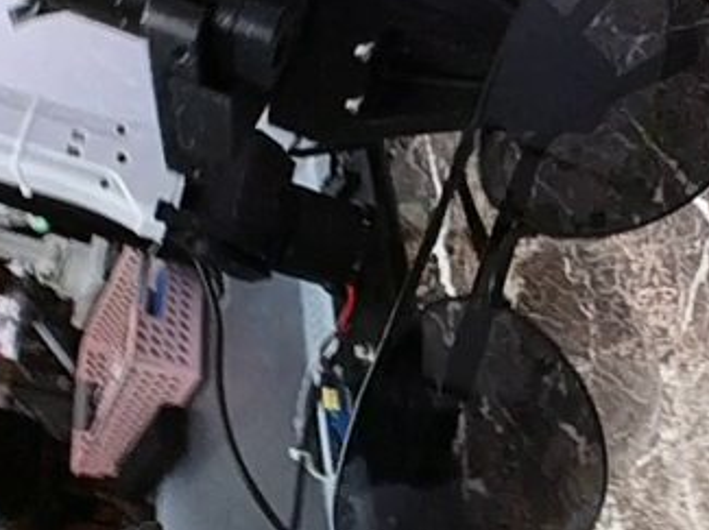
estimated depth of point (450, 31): 6 inches
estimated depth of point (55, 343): 132 inches
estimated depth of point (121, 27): 7 inches
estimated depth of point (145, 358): 29 inches
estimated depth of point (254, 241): 18 inches
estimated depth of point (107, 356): 38 inches
